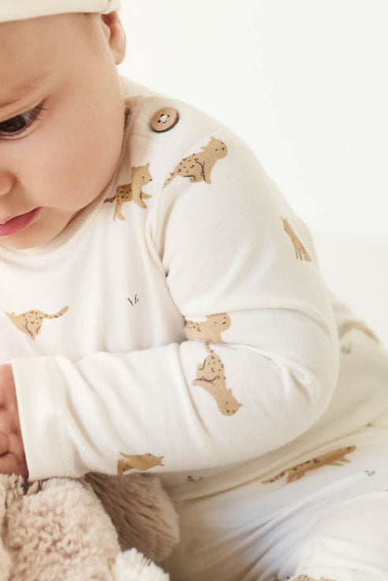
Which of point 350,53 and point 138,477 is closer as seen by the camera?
point 138,477

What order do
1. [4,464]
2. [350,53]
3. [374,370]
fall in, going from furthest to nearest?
[350,53] → [374,370] → [4,464]

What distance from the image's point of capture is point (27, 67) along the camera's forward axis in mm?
708

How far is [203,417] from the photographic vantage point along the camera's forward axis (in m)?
0.75

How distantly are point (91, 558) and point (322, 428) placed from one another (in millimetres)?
211

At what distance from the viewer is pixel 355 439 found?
848 mm

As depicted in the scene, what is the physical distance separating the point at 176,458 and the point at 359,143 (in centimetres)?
182

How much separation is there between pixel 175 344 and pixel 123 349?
0.04m

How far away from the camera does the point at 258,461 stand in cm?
83

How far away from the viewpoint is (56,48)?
72cm

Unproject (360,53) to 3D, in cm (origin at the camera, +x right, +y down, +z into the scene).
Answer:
(32, -46, 249)

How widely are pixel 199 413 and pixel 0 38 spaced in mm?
239

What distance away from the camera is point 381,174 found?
249cm

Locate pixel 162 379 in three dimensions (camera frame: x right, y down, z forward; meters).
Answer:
(-0.02, 0.05, 0.76)

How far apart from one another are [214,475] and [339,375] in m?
0.11

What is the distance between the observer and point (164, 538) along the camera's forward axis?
0.80 meters

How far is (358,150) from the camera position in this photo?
8.23 feet

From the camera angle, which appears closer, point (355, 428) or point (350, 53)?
point (355, 428)

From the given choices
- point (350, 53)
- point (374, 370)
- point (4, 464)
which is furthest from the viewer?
point (350, 53)

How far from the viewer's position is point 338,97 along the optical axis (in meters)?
2.52

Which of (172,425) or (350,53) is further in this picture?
(350,53)

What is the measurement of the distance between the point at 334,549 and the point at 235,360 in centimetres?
12

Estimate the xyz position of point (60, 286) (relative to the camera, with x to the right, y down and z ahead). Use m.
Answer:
(-0.08, 0.00, 0.82)
